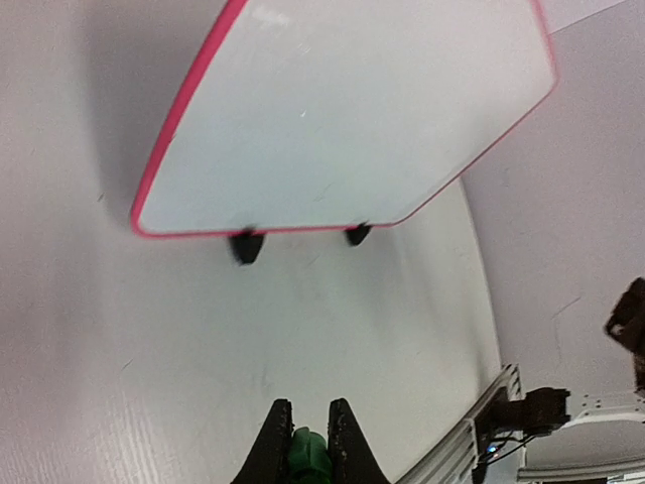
Estimate the camera's range to the green cap. No need to be exact. Answer "NOT_FOUND" if you can't see it. 6 centimetres
